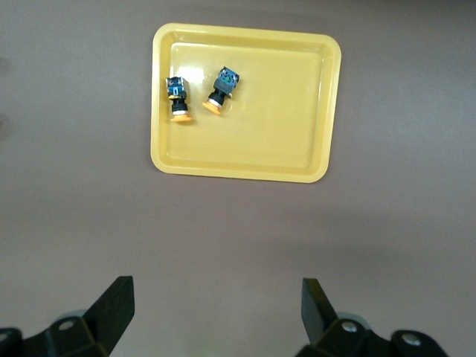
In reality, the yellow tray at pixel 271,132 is 33 cm wide.
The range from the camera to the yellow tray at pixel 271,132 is 56 cm.
